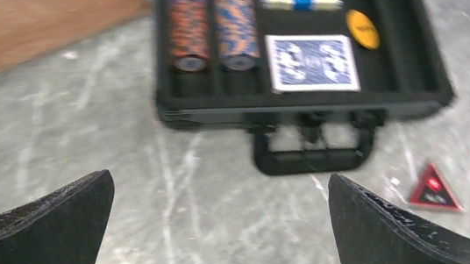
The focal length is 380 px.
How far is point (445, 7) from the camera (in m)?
0.541
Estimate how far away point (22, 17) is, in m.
0.424
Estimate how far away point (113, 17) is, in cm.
44.2
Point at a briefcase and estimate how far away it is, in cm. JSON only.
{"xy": [400, 47], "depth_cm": 46.3}
